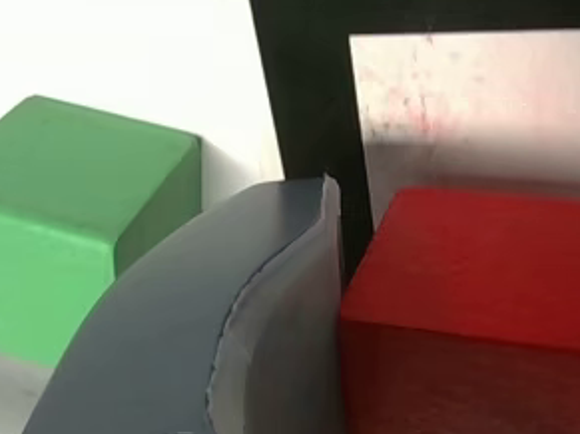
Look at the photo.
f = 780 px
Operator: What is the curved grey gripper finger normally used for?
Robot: Gripping and holding objects
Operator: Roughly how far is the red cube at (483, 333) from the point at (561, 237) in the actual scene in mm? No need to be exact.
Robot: 26
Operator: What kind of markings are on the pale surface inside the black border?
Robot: Reddish and dark smudges
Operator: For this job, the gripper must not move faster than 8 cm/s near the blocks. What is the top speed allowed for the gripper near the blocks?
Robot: The gripper may move at up to 8 cm/s.
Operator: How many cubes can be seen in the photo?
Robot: There are two cubes in view.
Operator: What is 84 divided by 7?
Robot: 12
